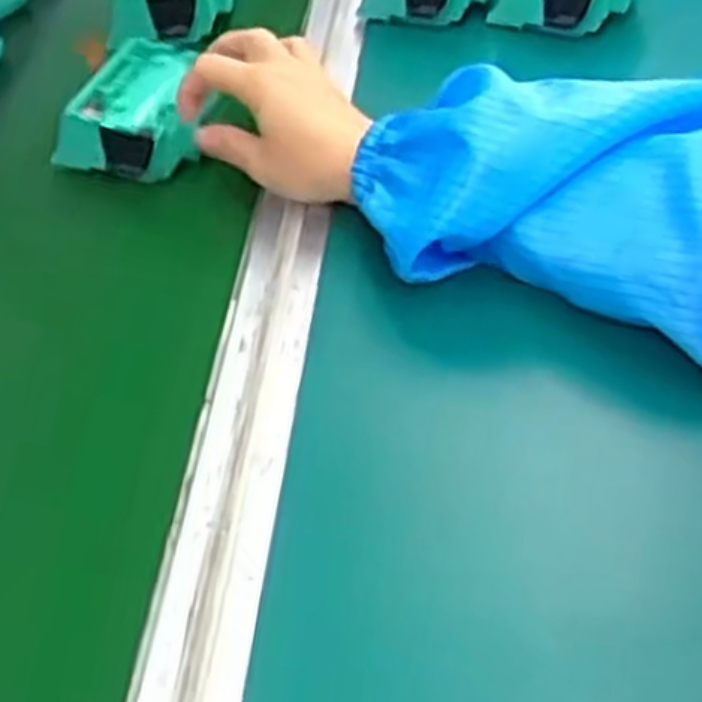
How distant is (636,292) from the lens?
1.386ft

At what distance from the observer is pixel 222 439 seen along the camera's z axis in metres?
0.45

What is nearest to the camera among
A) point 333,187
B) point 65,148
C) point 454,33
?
point 333,187

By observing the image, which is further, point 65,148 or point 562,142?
point 65,148

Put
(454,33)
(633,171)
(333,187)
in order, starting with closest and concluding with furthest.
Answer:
(633,171), (333,187), (454,33)

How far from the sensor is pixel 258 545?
0.41 metres

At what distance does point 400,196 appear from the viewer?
1.565 feet

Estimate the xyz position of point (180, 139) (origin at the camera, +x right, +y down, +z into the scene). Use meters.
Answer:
(-0.088, -0.109, 0.565)

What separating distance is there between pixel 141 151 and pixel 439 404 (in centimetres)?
20.1

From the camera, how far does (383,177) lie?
48.6cm

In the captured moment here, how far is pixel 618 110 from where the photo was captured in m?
0.45

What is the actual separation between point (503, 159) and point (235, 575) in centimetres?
20.0

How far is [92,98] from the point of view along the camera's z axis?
579 mm

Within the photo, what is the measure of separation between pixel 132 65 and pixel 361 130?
0.487 ft

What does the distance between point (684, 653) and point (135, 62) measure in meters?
0.42

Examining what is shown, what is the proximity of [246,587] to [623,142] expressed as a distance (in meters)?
0.24

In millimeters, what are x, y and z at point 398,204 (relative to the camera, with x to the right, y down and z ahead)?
(22, -65, 476)

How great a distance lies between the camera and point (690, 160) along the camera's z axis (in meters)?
0.43

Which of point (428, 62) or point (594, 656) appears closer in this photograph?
point (594, 656)

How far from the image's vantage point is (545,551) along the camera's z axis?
21.25 inches

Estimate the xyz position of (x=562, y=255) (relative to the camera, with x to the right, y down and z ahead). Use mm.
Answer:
(88, -40, 443)

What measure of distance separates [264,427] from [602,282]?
15.2 centimetres

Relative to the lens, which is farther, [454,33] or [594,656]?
[454,33]
